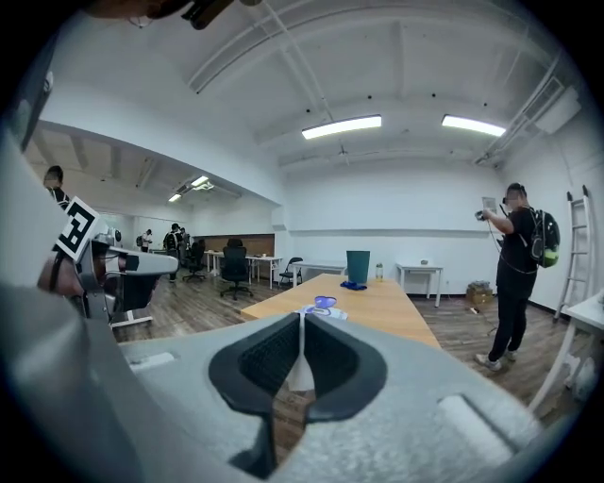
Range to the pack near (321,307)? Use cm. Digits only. 61.3
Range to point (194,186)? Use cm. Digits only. 337.5
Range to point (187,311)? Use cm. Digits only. 164.5
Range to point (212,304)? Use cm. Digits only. 208.8
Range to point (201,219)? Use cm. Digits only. 528.0
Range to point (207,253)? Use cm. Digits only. 443.3
